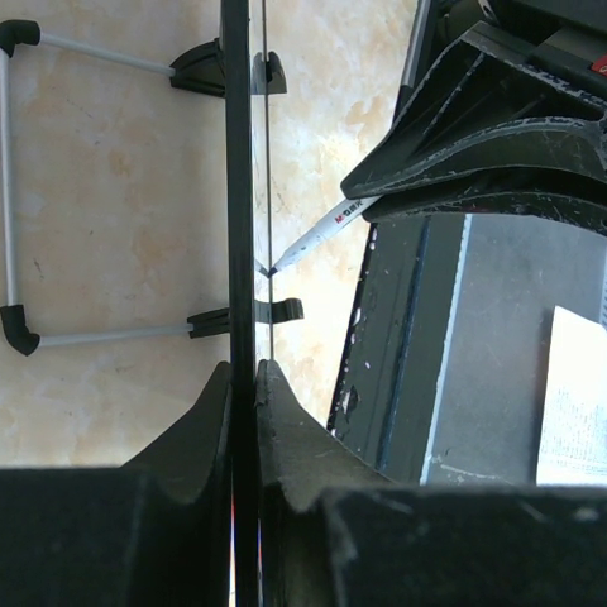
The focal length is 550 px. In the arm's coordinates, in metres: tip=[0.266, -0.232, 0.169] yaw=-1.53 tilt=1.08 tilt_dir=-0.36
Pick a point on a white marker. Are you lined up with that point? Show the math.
White marker: at (348, 209)
Going straight down, the gripper lands at: (63, 360)
Gap right in the image ≈ 0.097 m
Gap up in the image ≈ 0.072 m
Image right, in the arm's axes = (cos(yaw), sin(yaw)) = (cos(-1.53), sin(-1.53)) = (0.041, -0.999)
Image up, in the arm's axes = (-sin(yaw), cos(yaw)) = (0.999, 0.041)
Move = gap right · image right + gap up · image up = 0.097 · (0.041, -0.999) + 0.072 · (0.999, 0.041) = (0.076, -0.094) m
Target = tip + move = (0.266, -0.232) + (0.076, -0.094) = (0.342, -0.326) m
Distance to move = √(0.076² + (-0.094)²) = 0.121 m
Lined up (within 0.02 m)? 0.121 ≥ 0.02, so no
